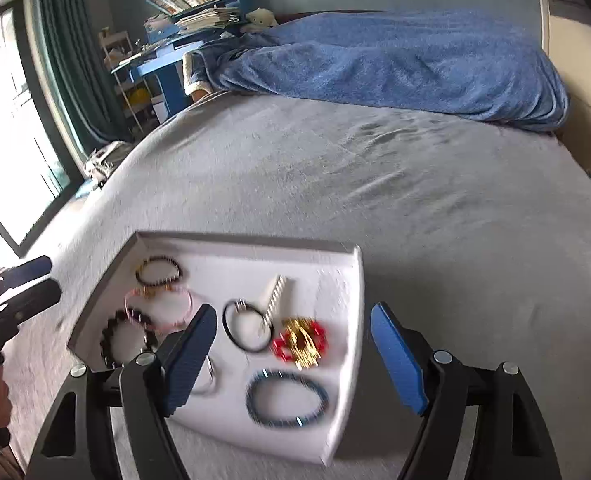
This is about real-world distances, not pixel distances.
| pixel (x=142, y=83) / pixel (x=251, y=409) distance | 231.3 cm |
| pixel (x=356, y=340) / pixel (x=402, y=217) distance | 19.3 cm |
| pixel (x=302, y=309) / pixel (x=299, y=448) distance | 12.6 cm |
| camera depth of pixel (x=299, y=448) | 14.3 cm |
